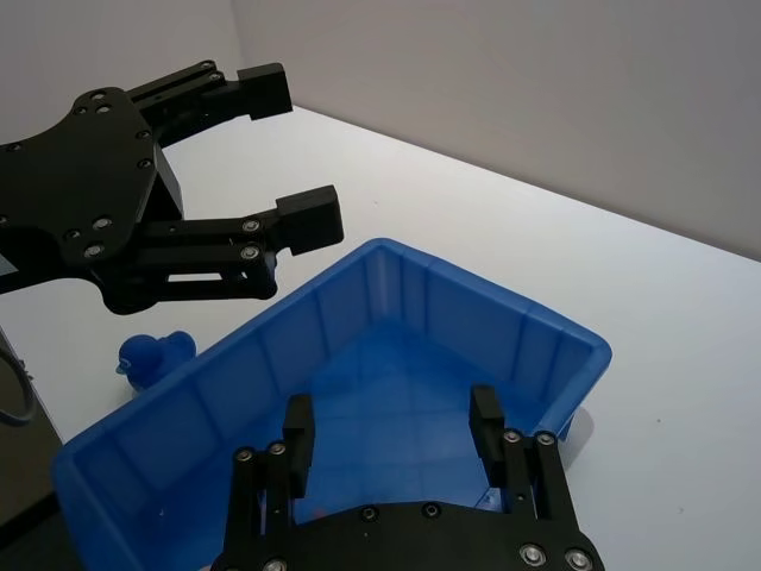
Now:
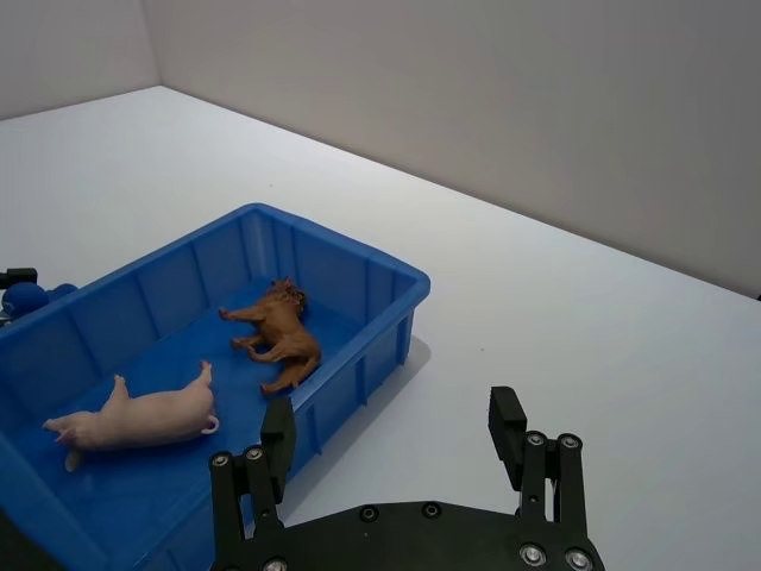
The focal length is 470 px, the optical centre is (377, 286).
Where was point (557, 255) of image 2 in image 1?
[736, 290]
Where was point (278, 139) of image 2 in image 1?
[381, 149]
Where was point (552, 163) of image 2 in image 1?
[728, 175]
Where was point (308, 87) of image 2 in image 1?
[415, 91]
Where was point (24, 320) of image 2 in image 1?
[149, 393]
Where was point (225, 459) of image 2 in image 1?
on the gripper
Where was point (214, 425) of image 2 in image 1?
hidden
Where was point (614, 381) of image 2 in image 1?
out of view
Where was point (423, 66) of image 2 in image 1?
[559, 62]
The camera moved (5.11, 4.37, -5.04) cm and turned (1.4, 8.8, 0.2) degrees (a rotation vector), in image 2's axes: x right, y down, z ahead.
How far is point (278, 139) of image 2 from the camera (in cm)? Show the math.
Match in image 1: (381, 149)
Lens distortion: small
Without the rotation = (381, 149) rotated by (-1.4, -8.8, -0.2) degrees = (308, 160)
Shift in x = 308 - 278 = 30 px
Pixels from centre = 308 - 377 = -69 px
Depth = (focal length · move right - pixels from centre · move ahead) / shift = (470 · 5.11 - (-69) · (-5.04)) / 30 = (2401.7 - 347.76) / 30 = 2053.94 / 30 = 68.5 cm
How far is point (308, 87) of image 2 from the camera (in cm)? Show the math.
Match in image 1: (415, 91)
Lens distortion: small
Without the rotation = (415, 91) rotated by (-1.4, -8.8, -0.2) degrees = (342, 104)
Shift in x = 342 - 308 = 34 px
Pixels from centre = 342 - 377 = -35 px
Depth = (focal length · move right - pixels from centre · move ahead) / shift = (470 · 5.11 - (-35) · (-5.04)) / 34 = (2401.7 - 176.4) / 34 = 2225.3 / 34 = 65.5 cm
